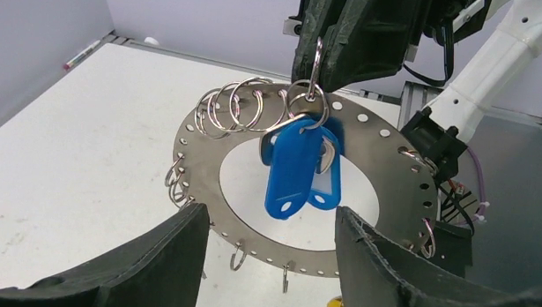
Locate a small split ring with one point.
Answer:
[316,63]

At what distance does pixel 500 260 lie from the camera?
53.1cm

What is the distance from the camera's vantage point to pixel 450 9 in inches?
11.42

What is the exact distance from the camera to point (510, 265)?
52.7cm

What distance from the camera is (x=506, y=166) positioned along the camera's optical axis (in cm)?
66.4

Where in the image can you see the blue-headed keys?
(292,173)

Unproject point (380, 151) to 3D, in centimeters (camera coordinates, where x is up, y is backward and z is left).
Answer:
(0.1, -16.3, -4.7)

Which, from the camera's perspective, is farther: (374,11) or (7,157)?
(7,157)

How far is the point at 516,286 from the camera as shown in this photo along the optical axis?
50.4 centimetres

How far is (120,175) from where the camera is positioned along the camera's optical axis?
0.64m

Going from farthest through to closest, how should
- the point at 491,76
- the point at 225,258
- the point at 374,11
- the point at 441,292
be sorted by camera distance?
the point at 225,258
the point at 491,76
the point at 374,11
the point at 441,292

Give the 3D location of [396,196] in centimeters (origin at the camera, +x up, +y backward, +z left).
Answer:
(-1.9, -16.6, -5.5)

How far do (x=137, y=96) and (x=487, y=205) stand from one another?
680 millimetres

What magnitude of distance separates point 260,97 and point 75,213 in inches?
20.78

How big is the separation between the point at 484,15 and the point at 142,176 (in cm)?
53.1

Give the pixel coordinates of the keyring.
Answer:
[402,175]

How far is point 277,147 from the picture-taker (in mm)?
157

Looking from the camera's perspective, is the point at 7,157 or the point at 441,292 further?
the point at 7,157

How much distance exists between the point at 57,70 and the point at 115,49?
132 mm

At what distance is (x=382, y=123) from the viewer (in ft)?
0.53
